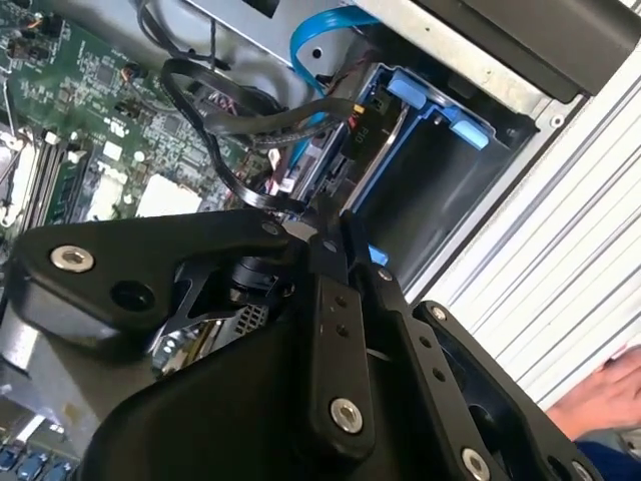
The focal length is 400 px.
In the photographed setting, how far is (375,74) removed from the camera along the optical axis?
0.536 ft

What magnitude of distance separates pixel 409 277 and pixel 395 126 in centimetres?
7.3

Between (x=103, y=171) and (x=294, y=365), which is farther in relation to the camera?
(x=103, y=171)

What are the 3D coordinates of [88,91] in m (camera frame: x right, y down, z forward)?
(-0.180, -0.115, 0.307)

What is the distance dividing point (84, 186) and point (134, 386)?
12.90 inches

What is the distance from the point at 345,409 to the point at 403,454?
1.5cm

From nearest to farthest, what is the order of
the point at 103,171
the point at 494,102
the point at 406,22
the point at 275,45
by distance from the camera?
the point at 406,22 → the point at 494,102 → the point at 275,45 → the point at 103,171

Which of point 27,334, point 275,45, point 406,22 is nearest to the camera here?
point 27,334

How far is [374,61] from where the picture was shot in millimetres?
162

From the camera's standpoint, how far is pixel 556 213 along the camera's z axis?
33.4 centimetres

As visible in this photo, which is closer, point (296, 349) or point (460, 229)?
point (296, 349)

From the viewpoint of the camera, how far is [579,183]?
322 millimetres

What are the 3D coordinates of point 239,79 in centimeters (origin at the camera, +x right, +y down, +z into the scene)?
(-6.1, -12.2, 30.4)

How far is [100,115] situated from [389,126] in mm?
253

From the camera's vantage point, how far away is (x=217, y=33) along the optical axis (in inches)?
11.49

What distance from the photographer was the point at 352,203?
7.66 inches

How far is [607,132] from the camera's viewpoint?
0.993 ft

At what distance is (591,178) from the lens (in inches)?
12.55

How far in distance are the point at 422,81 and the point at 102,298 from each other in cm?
14.4

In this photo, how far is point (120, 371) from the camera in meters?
0.068

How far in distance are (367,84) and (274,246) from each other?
0.092m

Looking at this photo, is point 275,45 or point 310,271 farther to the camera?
point 275,45

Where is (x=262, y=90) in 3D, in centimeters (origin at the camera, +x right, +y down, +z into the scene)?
(-4.3, -11.4, 30.6)
